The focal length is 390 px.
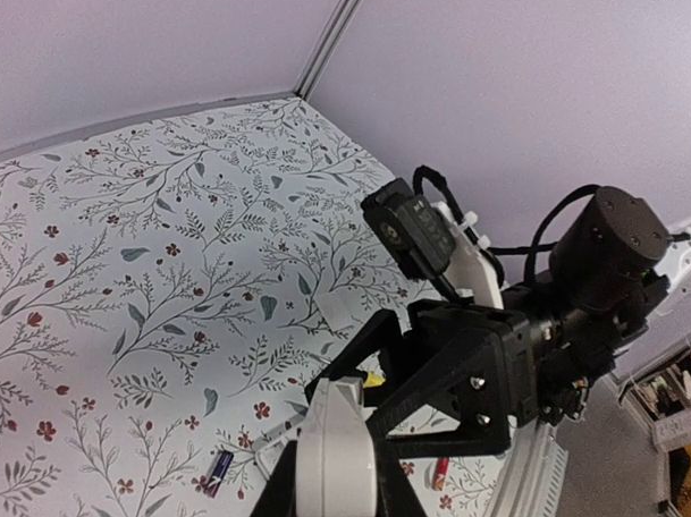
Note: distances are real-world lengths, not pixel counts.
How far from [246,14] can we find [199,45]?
10.0 centimetres

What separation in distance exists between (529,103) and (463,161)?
178mm

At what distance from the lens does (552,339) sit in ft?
0.706

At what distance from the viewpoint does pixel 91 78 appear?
1.346 ft

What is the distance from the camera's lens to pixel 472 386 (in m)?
0.171

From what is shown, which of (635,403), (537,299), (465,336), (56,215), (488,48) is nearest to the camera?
(465,336)

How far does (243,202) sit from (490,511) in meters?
0.507

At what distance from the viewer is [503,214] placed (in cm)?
72.7

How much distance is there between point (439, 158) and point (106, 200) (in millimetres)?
612

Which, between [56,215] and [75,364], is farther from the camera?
[56,215]

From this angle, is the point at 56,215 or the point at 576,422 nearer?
the point at 56,215

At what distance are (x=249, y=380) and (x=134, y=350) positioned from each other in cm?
11.3

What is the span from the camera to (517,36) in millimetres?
577

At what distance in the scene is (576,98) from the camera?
564mm

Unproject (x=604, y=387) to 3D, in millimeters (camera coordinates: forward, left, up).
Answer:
(677, -559, -276)

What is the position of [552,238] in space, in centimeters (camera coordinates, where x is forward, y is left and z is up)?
(68.8, -40.6, 3.9)

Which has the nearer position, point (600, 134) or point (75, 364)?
point (75, 364)

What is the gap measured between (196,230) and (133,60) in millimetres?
283

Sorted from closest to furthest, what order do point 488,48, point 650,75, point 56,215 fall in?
point 56,215 → point 650,75 → point 488,48

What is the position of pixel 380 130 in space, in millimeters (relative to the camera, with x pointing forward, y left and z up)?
(803, -76, 275)

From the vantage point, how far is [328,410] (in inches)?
3.53

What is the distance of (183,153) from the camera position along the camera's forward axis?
50.7cm

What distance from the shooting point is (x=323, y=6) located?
26.60 inches
